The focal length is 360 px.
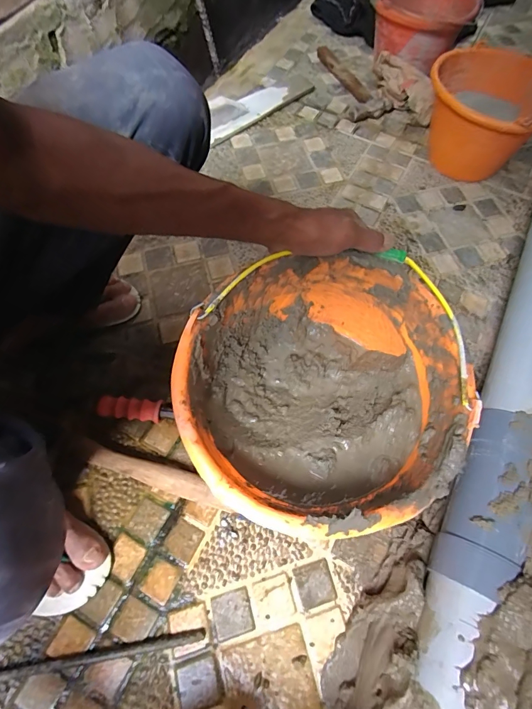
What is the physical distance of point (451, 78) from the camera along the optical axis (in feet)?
2.479

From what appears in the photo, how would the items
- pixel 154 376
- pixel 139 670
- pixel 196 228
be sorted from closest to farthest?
1. pixel 196 228
2. pixel 139 670
3. pixel 154 376

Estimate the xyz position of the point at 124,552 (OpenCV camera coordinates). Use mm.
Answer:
(-183, 256, 487)

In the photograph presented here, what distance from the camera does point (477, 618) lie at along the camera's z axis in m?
0.369

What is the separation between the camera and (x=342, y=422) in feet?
1.413

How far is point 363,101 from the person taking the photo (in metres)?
0.872

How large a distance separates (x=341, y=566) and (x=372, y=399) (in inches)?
8.76

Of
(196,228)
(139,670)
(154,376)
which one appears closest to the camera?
(196,228)

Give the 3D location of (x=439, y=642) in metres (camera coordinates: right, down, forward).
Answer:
(0.177, 0.293, 0.373)

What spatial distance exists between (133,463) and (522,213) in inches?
34.88

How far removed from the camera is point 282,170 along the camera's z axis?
780mm

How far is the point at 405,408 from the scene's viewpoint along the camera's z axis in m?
0.419

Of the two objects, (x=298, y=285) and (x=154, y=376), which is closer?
(x=298, y=285)

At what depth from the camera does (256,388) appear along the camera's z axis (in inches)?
18.35

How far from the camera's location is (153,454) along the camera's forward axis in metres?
0.538

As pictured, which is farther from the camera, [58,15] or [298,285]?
[58,15]

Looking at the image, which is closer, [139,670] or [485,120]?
[139,670]

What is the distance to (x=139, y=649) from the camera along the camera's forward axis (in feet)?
1.454

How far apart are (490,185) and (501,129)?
17.3 cm

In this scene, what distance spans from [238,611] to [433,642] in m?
0.222

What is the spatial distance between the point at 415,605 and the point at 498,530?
0.410 ft

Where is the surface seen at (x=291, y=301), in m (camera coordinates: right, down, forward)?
(0.035, -0.072, 0.479)

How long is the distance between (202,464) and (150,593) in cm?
26.3
